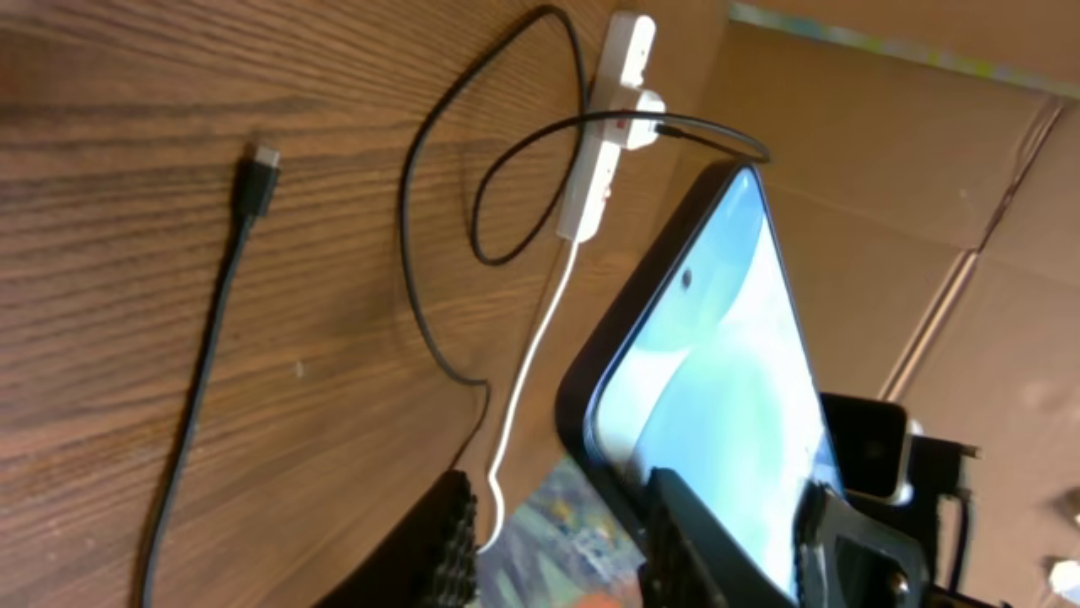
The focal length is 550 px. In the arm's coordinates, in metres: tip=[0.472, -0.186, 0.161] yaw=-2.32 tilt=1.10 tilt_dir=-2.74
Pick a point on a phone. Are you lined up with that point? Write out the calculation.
Phone: at (702, 411)
Going straight down, the gripper lands at: (6, 197)
Offset right in the image ≈ 0.037 m
Offset up in the image ≈ -0.007 m
Image right, in the arm's axes = (cos(yaw), sin(yaw)) = (cos(-2.32), sin(-2.32)) = (-0.681, -0.732)
Image up, in the arm's axes = (-sin(yaw), cos(yaw)) = (0.732, -0.681)
Move = offset right · image right + offset up · image up = 0.037 · (-0.681, -0.732) + (-0.007) · (0.732, -0.681) = (-0.030, -0.022) m
New position = tip + move = (0.472, -0.186) + (-0.030, -0.022) = (0.442, -0.208) m
Distance to move = √((-0.030)² + (-0.022)²) = 0.037 m
Lined up (within 0.02 m)? 0.037 ≥ 0.02, so no
